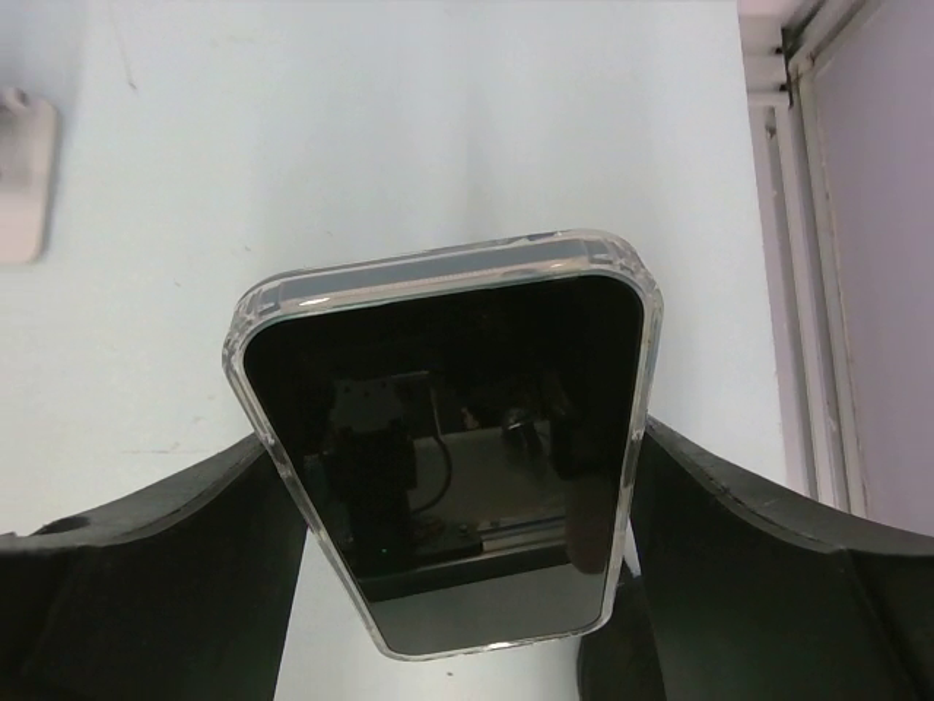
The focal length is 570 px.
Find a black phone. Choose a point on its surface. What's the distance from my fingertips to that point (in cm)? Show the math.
Where the fingertips would meet: at (468, 419), depth ≈ 14.9 cm
Black phone: at (438, 380), depth ≈ 11.0 cm
Forward = object depth - fingertip depth = 11.0 - 14.9 = -3.9 cm
Right of the fingertips ≈ -0.5 cm
Down from the fingertips ≈ -1.2 cm
Distance = √(forward² + right² + down²) = √((-3.9)² + (-0.5)² + (-1.2)²) = 4.1 cm
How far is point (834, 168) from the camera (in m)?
0.409
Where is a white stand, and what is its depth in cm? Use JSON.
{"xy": [22, 177], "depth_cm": 36.1}
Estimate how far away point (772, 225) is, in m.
0.392
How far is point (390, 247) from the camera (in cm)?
36.0
